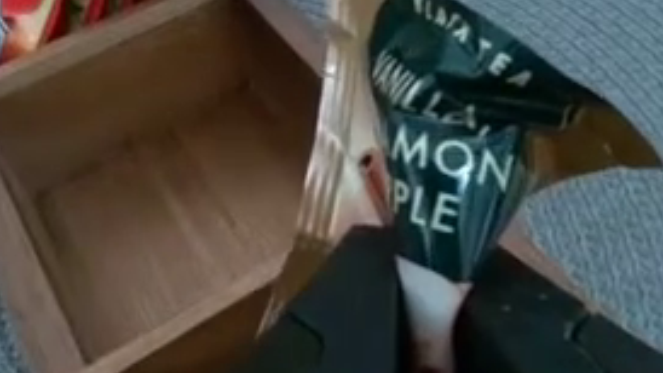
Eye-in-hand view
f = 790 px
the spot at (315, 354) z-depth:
6.8 cm
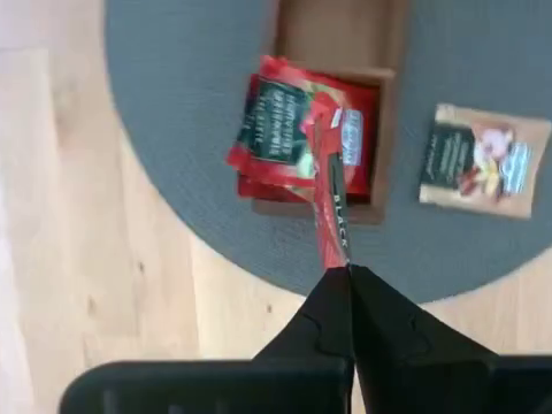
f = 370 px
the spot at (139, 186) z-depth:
27.8 cm
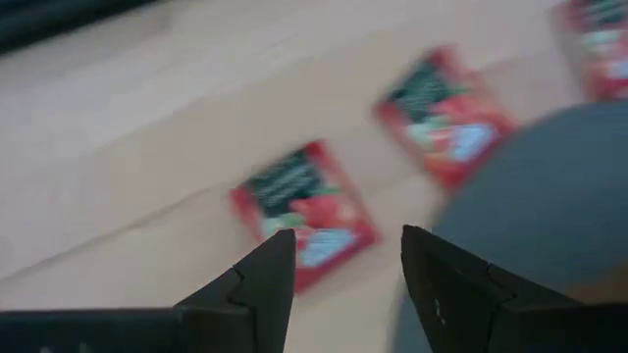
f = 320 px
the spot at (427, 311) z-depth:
8.5 cm
